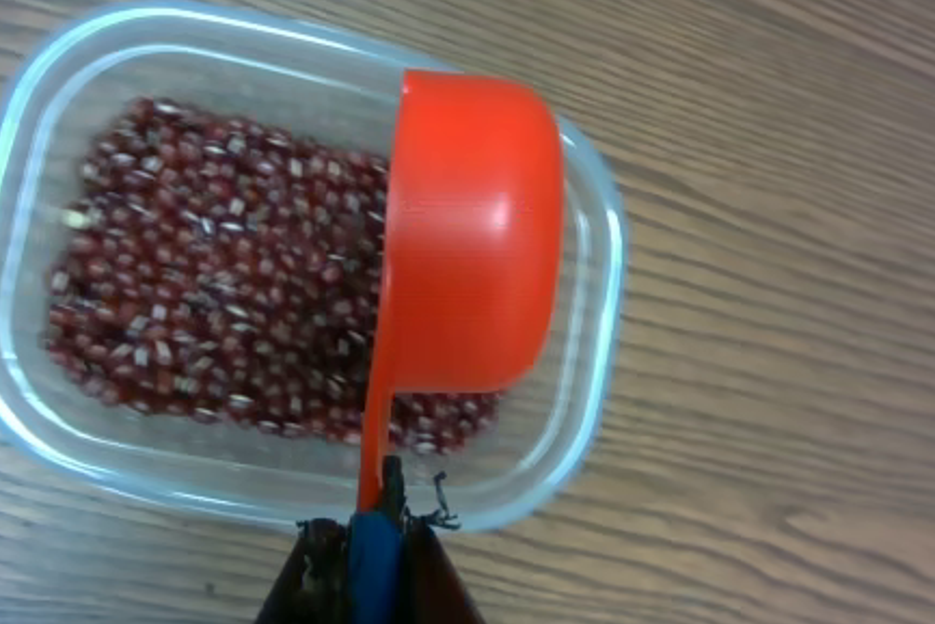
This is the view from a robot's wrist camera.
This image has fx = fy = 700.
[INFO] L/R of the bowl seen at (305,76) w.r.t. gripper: Left
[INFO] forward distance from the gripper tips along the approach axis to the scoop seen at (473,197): 3.7 cm
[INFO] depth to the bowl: 17.4 cm
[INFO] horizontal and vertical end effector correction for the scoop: Right: 1.3 cm, up: 4.0 cm
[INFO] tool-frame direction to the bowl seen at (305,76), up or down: Up
